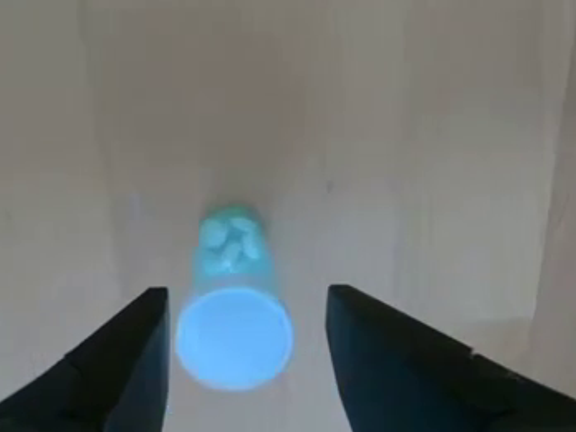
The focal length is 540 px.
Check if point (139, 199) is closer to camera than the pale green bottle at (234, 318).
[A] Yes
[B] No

[B]

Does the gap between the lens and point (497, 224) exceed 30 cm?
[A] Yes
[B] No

[B]

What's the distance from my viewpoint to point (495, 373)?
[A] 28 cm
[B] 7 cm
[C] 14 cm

[B]

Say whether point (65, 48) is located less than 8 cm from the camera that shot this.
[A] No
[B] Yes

[A]

